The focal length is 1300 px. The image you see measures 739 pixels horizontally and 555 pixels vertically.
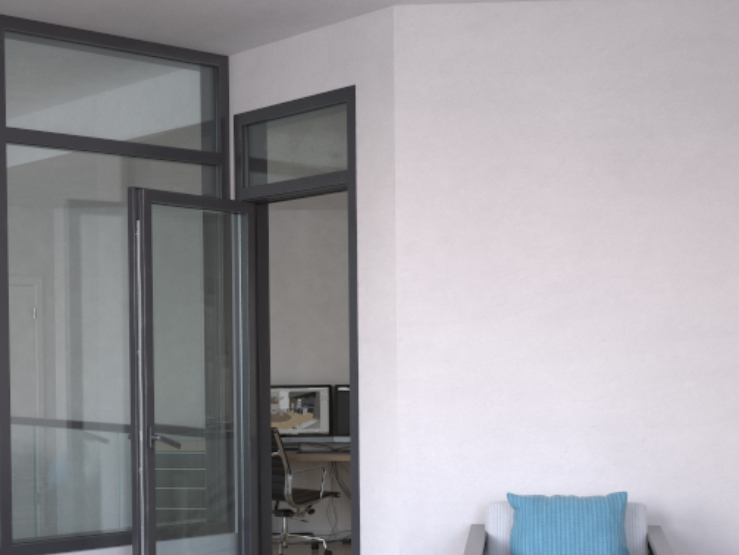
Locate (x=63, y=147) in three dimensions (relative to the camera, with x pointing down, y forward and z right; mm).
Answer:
(-592, 5983, -1397)

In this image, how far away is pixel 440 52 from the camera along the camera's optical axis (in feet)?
18.9

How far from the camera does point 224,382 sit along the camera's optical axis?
20.6 feet

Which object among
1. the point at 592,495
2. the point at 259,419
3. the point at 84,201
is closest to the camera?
the point at 592,495

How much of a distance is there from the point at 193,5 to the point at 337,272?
197 inches

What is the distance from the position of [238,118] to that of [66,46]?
94 centimetres

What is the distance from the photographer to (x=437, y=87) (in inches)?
226

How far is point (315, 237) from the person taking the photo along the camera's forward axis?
34.8ft

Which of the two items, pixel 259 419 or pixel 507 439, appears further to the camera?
pixel 259 419

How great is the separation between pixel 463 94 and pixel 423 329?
1030 millimetres

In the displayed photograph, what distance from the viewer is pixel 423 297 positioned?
5.69 m

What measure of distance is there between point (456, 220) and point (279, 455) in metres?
4.22

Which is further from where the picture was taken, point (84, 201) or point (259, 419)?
point (259, 419)

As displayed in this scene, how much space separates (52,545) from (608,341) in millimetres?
2642

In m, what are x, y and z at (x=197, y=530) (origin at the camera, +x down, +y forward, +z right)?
(1.20, 6.08, -0.81)

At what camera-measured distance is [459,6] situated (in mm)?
5766

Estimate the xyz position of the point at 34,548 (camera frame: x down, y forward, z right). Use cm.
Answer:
(121, 572, -150)

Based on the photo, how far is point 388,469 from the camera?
5.69 metres

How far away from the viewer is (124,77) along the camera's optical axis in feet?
20.5

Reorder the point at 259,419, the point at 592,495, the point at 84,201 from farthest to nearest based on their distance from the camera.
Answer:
the point at 259,419
the point at 84,201
the point at 592,495

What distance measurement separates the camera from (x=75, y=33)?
6.04m

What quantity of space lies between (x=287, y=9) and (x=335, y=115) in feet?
1.76

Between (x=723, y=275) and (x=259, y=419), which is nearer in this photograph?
(x=723, y=275)
